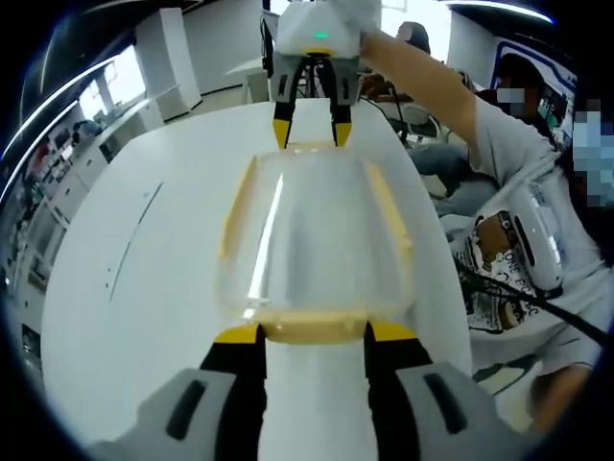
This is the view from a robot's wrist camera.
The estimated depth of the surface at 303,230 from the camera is 24.6 centimeters.
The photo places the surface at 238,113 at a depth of 57.0 centimeters.
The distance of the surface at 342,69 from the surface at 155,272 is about 37.6 centimeters.
